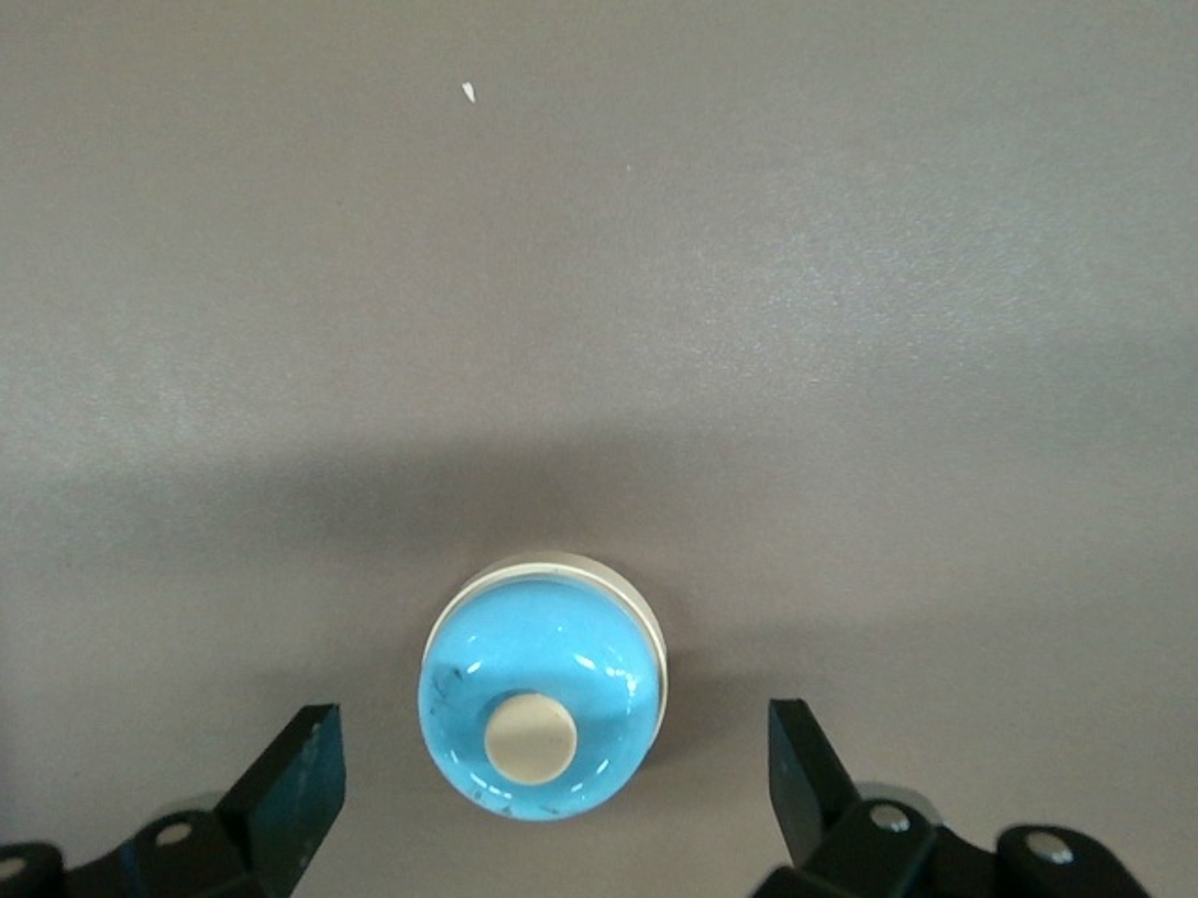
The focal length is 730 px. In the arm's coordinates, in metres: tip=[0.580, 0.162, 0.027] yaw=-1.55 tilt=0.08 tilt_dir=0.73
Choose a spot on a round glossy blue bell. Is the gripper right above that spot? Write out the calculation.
Round glossy blue bell: pixel (543, 678)
Spot straight below the gripper: (555, 715)
Offset right in the picture ≈ -0.003 m
Offset up in the picture ≈ 0.009 m
Picture right, in the arm's axes = (cos(yaw), sin(yaw)) = (cos(-1.55), sin(-1.55)) = (0.021, -1.000)
Picture up, in the arm's axes = (-sin(yaw), cos(yaw)) = (1.000, 0.021)
Move = offset right × picture right + offset up × picture up = -0.003 × (0.021, -1.000) + 0.009 × (1.000, 0.021) = (0.009, 0.003) m
New position = tip + move = (0.580, 0.162) + (0.009, 0.003) = (0.589, 0.165) m
Length of the move = √(0.009² + 0.003²) = 0.009 m
Lined up (within 0.02 m)? 0.009 < 0.02, so yes
